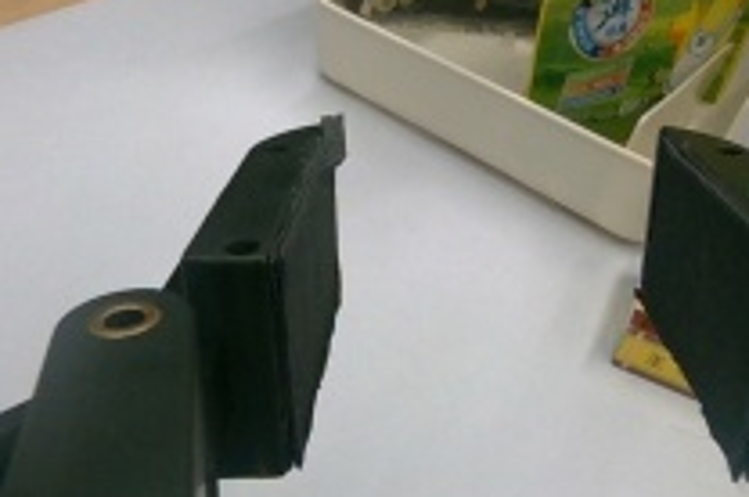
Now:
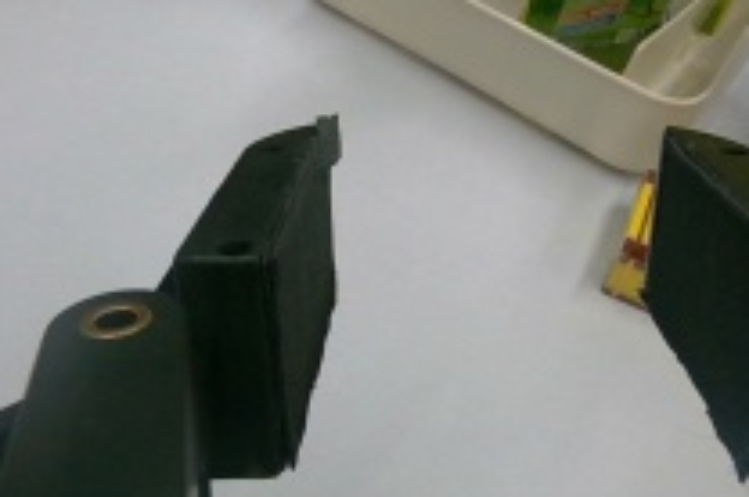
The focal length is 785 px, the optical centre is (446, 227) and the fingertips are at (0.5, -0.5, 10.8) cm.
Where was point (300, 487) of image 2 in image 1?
out of view
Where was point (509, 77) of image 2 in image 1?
[514, 149]
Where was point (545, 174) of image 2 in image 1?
[553, 246]
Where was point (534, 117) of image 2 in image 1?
[540, 188]
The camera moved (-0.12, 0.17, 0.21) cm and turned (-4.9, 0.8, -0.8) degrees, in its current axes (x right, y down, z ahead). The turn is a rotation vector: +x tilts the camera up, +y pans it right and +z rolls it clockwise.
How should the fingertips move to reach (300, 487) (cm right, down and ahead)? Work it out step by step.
Same point in image 1: out of view, so can't triangulate
Depth ≈ 23.0 cm
Right of the camera = (x − centre x) × depth ÷ focal length = (300 − 446) × 23.0 ÷ 785 = -4.3 cm
Down from the camera = (y − centre y) × depth ÷ focal length = (487 − 227) × 23.0 ÷ 785 = 7.6 cm
From the fingertips = (right, down, depth) − fingertips = (-4.3, 7.6, 23.0) − (0.5, -0.5, 10.8) = (-4.8, 8.1, 12.2) cm
Would the fingertips close on that exact spot? no
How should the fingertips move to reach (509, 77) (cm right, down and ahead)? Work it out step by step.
Same point in image 1: (514, 149)
Lens distortion: small
With the camera's turn undone = (514, 149) rotated by (4.9, -0.8, 0.8) degrees = (505, 81)
Disparity in x = 505 − 509 = -4 px, too small to triangulate
Depth ≈ 36.5 cm
Right of the camera = (x − centre x) × depth ÷ focal length = (509 − 446) × 36.5 ÷ 785 = 2.9 cm
Down from the camera = (y − centre y) × depth ÷ focal length = (77 − 227) × 36.5 ÷ 785 = -7.0 cm
From the fingertips = (right, down, depth) − fingertips = (2.9, -7.0, 36.5) − (0.5, -0.5, 10.8) = (2.4, -6.5, 25.7) cm
Would the fingertips close on that exact spot? no
